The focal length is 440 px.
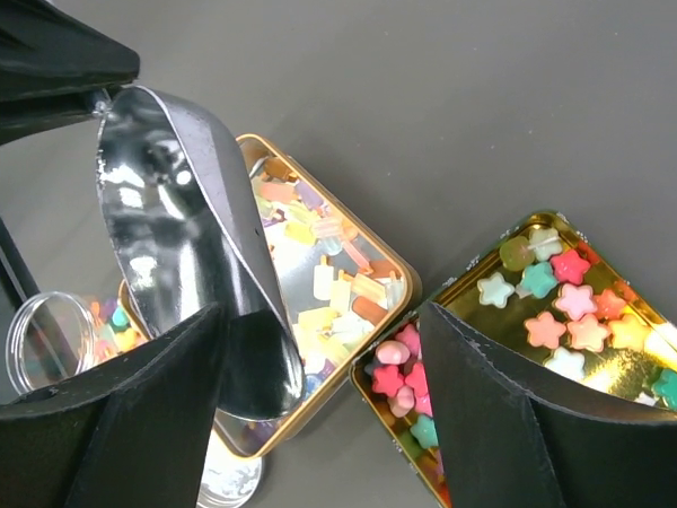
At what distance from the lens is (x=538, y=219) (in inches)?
11.30

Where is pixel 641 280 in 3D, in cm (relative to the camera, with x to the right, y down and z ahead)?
(20.0, 1.8, 29.1)

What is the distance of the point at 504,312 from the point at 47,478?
0.957ft

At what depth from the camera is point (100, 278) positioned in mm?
447

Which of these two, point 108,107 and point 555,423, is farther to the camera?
point 108,107

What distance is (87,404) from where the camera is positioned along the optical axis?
0.067 m

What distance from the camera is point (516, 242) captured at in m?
0.300

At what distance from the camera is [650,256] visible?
290 millimetres

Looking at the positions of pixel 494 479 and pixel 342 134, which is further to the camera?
pixel 342 134

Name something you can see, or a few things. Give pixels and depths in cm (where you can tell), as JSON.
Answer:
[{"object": "star tin", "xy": [538, 306], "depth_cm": 29.8}, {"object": "scoop", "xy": [190, 238]}, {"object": "popsicle tin", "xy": [325, 272], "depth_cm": 35.8}]

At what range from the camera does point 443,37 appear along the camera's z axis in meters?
0.353

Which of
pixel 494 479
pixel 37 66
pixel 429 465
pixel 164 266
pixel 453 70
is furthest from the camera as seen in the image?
pixel 453 70

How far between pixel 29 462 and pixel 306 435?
0.329m

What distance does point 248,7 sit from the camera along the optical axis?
421mm

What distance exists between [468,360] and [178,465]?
0.070m

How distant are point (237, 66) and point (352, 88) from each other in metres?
0.123

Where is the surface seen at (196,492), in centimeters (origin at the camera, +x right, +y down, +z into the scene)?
(-3.7, 6.2, 11.4)

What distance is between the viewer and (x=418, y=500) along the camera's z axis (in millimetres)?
322
